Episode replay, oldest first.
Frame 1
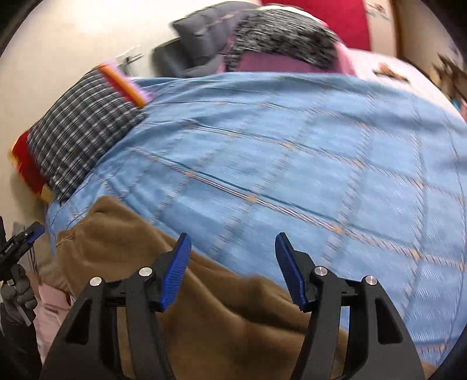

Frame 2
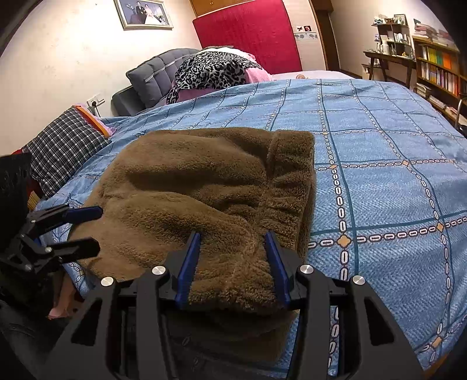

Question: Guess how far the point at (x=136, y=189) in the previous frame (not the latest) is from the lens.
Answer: Approximately 34.5cm.

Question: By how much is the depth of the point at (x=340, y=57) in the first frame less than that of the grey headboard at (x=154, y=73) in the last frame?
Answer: 76.0cm.

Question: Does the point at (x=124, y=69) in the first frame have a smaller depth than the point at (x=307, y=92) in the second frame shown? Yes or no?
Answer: No.

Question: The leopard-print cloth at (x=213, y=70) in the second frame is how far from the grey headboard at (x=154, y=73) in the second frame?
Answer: Approximately 73.3cm.

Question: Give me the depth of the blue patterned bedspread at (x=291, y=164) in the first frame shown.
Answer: Approximately 27.6cm.

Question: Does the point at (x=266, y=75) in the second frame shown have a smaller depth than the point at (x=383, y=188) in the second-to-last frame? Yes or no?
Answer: No.

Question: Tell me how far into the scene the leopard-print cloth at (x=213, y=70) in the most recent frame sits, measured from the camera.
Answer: Approximately 97.5cm.

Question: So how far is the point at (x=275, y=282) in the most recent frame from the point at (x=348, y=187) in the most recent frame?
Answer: Approximately 15.8cm.

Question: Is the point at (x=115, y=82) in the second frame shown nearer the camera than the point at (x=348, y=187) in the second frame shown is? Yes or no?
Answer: No.

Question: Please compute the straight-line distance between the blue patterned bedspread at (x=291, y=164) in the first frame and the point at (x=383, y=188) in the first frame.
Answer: Approximately 15.7cm.

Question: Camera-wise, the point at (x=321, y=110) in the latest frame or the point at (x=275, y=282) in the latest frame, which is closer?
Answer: The point at (x=275, y=282) in the latest frame.

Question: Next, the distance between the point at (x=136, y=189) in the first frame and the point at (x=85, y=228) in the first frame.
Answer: Approximately 14.2cm.

